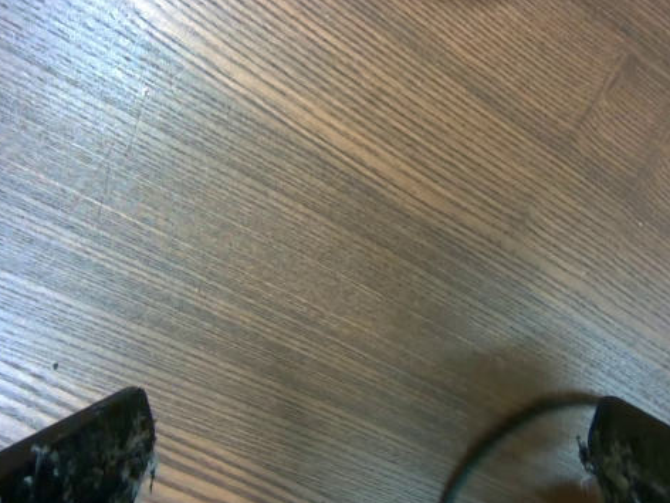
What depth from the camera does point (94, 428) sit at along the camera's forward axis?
0.081 meters

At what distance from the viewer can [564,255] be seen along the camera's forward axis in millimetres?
189

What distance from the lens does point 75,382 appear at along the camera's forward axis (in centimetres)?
17.9

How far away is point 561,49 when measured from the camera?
0.580 ft

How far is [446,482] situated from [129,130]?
7.54 inches

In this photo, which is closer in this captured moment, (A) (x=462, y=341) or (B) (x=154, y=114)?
(B) (x=154, y=114)

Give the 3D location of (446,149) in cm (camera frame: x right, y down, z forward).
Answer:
(4.4, -4.0, 17.8)

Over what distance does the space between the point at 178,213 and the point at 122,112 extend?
39 mm

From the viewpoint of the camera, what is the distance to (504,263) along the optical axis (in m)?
0.187

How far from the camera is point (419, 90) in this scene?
0.572 ft

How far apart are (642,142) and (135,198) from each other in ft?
0.672

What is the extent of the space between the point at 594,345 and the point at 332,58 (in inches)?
6.50

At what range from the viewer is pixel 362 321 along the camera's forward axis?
7.30 inches

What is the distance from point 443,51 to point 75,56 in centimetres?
12.9

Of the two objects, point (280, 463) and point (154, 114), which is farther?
point (280, 463)

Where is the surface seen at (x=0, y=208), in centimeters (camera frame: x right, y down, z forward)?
(-11.4, -1.5, 16.8)

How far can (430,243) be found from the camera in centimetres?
18.3

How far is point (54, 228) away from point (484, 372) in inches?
6.89

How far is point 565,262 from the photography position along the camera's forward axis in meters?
0.190

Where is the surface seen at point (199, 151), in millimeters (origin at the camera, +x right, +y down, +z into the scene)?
(-48, -36, 171)

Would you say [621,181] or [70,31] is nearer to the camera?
[70,31]
